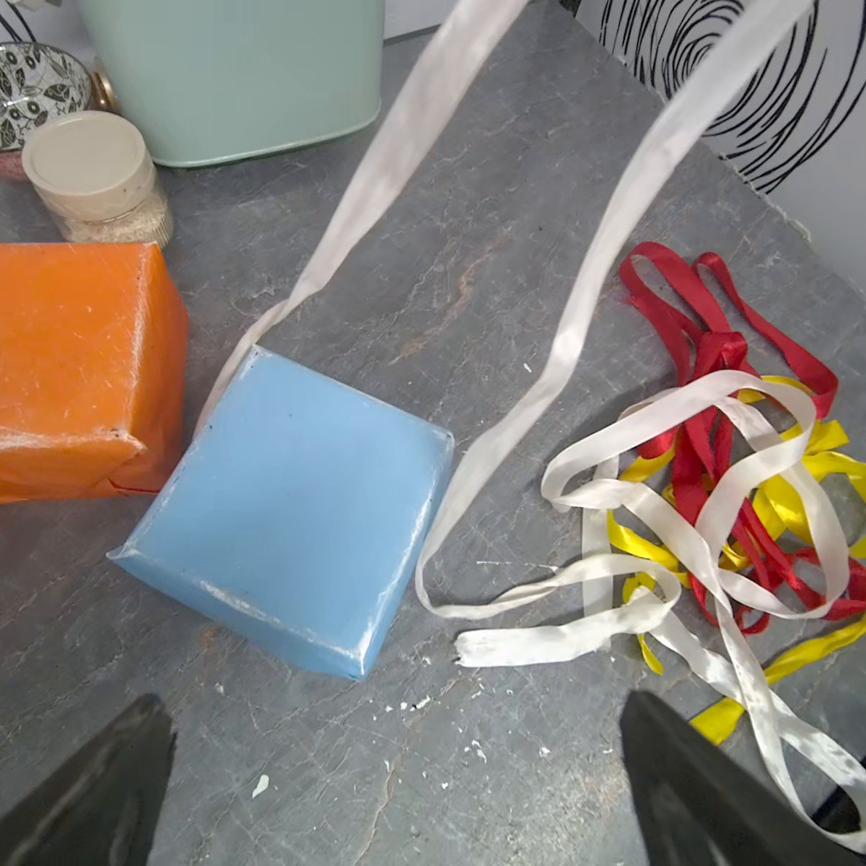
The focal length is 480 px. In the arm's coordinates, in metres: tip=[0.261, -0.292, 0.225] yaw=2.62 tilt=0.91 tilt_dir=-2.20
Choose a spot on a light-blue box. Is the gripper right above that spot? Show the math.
Light-blue box: pixel (297, 503)
Where the gripper would land: (344, 687)
Error right in the picture: about -0.031 m
Error up in the picture: about 0.082 m
Picture right, in the arm's axes = (cos(yaw), sin(yaw)) = (cos(2.62), sin(2.62)) = (-0.867, 0.498)
Picture up, in the arm's axes = (-sin(yaw), cos(yaw)) = (-0.498, -0.867)
Move = error right * picture right + error up * picture up = -0.031 * (-0.867, 0.498) + 0.082 * (-0.498, -0.867) = (-0.014, -0.087) m
New position = tip + move = (0.261, -0.292) + (-0.014, -0.087) = (0.247, -0.379) m
Length of the move = sqrt((-0.014)^2 + (-0.087)^2) = 0.088 m
Lined up (within 0.02 m)? 0.088 >= 0.02, so no
